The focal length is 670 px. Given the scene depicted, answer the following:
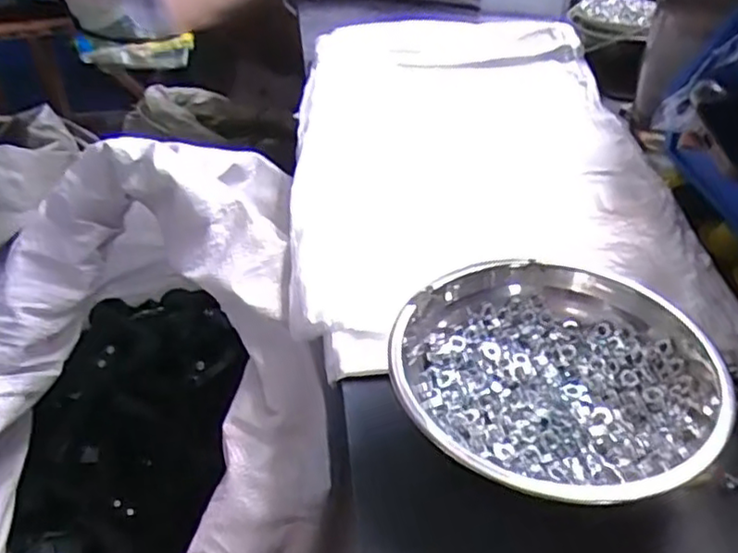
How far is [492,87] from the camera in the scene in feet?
2.644

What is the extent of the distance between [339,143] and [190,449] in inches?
15.43

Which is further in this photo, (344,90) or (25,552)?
(344,90)

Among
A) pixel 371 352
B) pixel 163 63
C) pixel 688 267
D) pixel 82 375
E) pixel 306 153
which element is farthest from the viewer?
pixel 163 63

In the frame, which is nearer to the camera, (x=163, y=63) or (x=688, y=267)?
(x=688, y=267)

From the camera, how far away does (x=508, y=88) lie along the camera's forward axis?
2.612 ft

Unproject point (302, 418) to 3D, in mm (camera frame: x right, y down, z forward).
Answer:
(-47, 101, 473)

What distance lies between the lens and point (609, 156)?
611 mm

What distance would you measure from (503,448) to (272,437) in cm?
20.0

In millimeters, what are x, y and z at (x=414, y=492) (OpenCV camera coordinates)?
(25, 117, 361)

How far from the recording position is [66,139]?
1470 mm

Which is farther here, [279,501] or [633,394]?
[279,501]

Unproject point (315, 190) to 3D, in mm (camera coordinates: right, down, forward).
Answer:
(-53, -85, 665)

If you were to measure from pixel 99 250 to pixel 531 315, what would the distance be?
0.365m

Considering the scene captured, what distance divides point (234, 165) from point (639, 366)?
1.413 ft

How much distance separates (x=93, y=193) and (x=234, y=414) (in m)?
0.220

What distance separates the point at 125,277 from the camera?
81.0 centimetres

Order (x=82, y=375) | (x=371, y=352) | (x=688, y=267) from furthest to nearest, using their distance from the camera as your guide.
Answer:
(x=82, y=375), (x=688, y=267), (x=371, y=352)

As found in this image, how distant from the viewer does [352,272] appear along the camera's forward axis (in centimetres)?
79.8

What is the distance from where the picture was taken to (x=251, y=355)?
0.512 metres

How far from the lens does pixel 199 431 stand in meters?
0.739

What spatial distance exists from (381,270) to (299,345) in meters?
0.430

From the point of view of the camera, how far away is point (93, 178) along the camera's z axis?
0.547 metres
